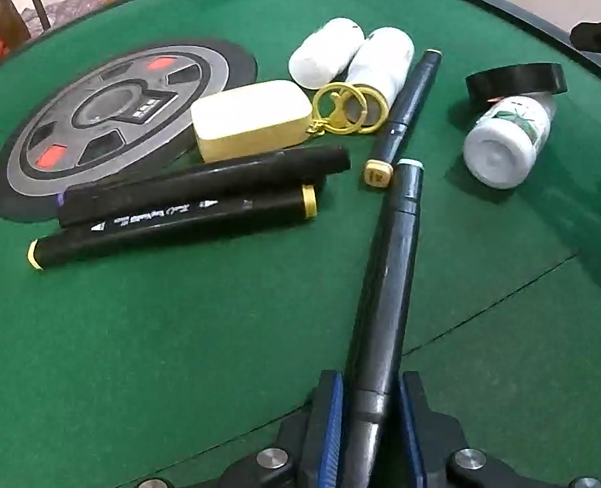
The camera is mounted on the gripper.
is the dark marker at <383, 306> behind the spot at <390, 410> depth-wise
Yes
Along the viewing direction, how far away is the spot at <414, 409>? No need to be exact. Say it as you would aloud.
Nine centimetres
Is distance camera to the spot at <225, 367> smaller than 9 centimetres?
No
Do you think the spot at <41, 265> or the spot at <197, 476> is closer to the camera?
The spot at <197, 476>
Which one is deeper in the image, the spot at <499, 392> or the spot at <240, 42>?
The spot at <240, 42>
